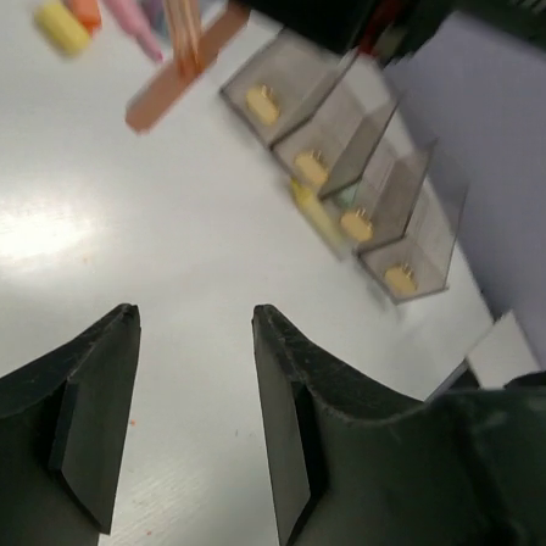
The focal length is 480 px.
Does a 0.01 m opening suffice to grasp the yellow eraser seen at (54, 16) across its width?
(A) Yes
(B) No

(B) No

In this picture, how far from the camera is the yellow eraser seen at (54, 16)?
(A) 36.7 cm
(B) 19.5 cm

(A) 36.7 cm

